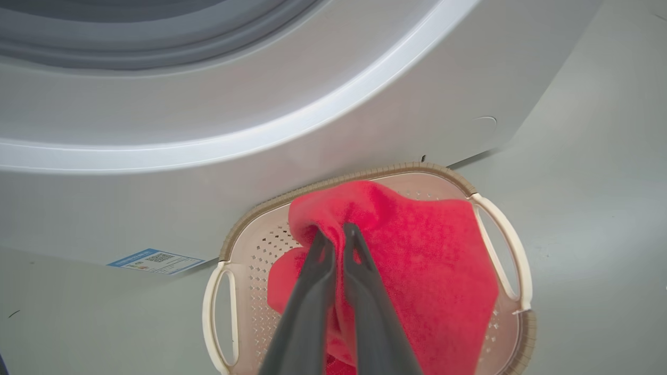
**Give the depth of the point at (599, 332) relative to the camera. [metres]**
roughly 0.355 m

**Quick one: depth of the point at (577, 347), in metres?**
roughly 0.347 m

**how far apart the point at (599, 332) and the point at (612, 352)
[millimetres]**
roughly 32 mm

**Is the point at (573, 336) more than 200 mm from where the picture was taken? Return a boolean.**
true

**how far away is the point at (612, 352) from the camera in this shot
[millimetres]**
roughly 342 mm

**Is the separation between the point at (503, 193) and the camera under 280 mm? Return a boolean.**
false

